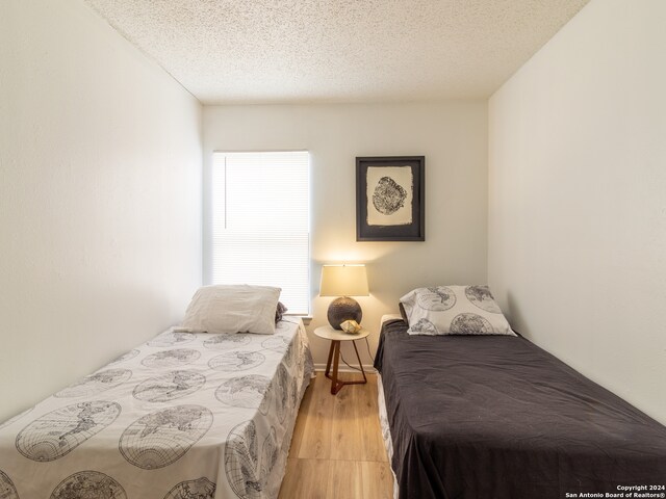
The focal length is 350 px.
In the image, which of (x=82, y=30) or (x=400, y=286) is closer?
(x=82, y=30)

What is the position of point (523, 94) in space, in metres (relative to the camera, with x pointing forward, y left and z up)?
(2.53, -1.37, 1.11)

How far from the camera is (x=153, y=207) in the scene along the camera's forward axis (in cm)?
247

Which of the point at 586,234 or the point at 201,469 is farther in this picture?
the point at 586,234

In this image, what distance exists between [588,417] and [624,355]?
41cm

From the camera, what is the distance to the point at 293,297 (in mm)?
3285

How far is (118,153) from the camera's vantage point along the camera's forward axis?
208 centimetres

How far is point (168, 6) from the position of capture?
187cm

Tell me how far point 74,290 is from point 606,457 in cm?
233

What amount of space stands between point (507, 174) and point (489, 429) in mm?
2116

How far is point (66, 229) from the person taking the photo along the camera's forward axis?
1.70 metres

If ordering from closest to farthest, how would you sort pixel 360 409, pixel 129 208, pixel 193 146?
pixel 129 208
pixel 360 409
pixel 193 146

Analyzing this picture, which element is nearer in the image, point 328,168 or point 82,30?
point 82,30

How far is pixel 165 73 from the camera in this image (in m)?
2.61

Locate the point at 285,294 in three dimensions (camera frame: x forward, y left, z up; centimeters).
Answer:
(329, 44, -42)

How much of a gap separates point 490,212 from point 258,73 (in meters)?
2.23

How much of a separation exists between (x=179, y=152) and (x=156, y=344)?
151 centimetres

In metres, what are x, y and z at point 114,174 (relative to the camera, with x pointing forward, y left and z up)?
(2.05, 1.27, 0.44)

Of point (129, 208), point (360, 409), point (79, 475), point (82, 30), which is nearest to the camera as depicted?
point (79, 475)

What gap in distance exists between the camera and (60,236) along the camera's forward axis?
1.67 meters

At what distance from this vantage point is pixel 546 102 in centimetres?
225

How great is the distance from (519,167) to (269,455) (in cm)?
247

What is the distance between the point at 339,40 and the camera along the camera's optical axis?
2.15 metres
